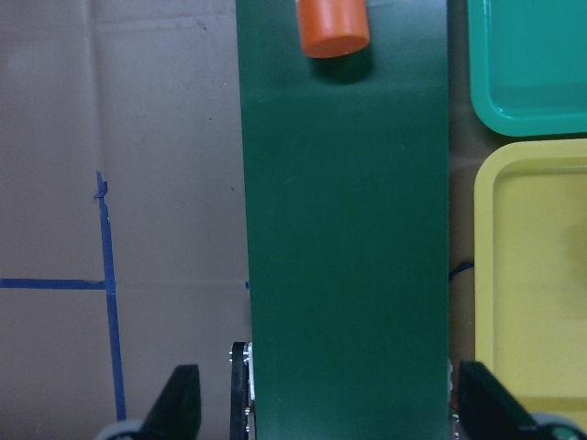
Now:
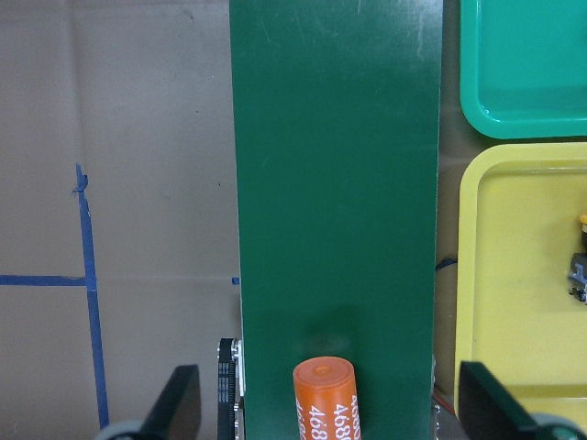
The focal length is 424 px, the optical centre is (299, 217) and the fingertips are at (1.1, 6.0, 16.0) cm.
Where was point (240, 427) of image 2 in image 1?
[251, 431]
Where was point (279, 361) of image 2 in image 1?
[288, 366]
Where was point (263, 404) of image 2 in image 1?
[273, 409]
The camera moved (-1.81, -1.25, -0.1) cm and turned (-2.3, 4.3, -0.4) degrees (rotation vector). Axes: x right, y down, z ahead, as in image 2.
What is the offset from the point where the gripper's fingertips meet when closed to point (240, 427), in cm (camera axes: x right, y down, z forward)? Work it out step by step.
Match in image 1: (251, 431)
Lens distortion: small
With the camera's turn undone = (251, 431) rotated by (2.3, -4.3, 0.4) degrees = (218, 412)
Shift in x = 218 − 240 = -22 px
Pixels from centre = 218 − 299 = -81 px
Depth = (focal length × move right − pixels from centre × move ahead) / shift = (424 × (-1.81) − (-81) × (-0.1)) / (-22) = (-767.44 − 8.1) / (-22) = -775.54 / (-22) = 35.3 cm
Right of the camera = (x − centre x) × depth / focal length = (240 − 299) × 35.3 / 424 = -4.9 cm
Down from the camera = (y − centre y) × depth / focal length = (427 − 217) × 35.3 / 424 = 17.5 cm
Offset = (right, down, depth) − fingertips = (-4.9, 17.5, 35.3) − (1.1, 6.0, 16.0) = (-6.0, 11.5, 19.3) cm
Is that point where the fingertips would close? no
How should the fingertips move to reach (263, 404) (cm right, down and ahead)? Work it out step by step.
Match in image 1: (273, 409)
Lens distortion: small
With the camera's turn undone = (273, 409) rotated by (2.3, -4.3, 0.4) degrees = (240, 390)
Shift in x = 240 − 263 = -23 px
Pixels from centre = 240 − 299 = -59 px
Depth = (focal length × move right − pixels from centre × move ahead) / shift = (424 × (-1.81) − (-59) × (-0.1)) / (-23) = (-767.44 − 5.9) / (-23) = -773.34 / (-23) = 33.6 cm
Right of the camera = (x − centre x) × depth / focal length = (263 − 299) × 33.6 / 424 = -2.9 cm
Down from the camera = (y − centre y) × depth / focal length = (404 − 217) × 33.6 / 424 = 14.8 cm
Offset = (right, down, depth) − fingertips = (-2.9, 14.8, 33.6) − (1.1, 6.0, 16.0) = (-4.0, 8.8, 17.6) cm
Is that point where the fingertips would close? no
